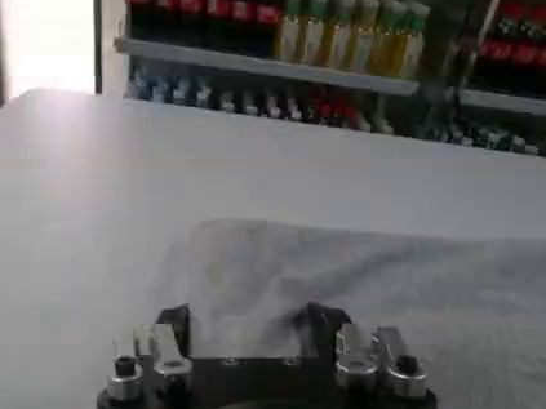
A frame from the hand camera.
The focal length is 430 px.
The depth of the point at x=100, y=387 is 180 millimeters.
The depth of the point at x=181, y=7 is 1161 millimeters.
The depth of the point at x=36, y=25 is 1705 millimeters.
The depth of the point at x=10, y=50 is 1740 millimeters.
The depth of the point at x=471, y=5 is 1112 millimeters.
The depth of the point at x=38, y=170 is 334 millimeters.
